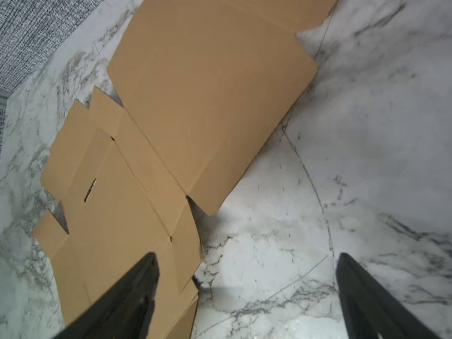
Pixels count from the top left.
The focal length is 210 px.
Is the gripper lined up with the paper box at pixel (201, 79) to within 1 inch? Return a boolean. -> False
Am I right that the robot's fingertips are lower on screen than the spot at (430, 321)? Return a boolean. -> False
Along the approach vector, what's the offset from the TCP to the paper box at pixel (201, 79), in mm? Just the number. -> 137
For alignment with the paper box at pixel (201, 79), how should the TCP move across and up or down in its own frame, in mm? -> left: 47, up: 54
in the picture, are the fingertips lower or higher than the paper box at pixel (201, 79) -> Lower
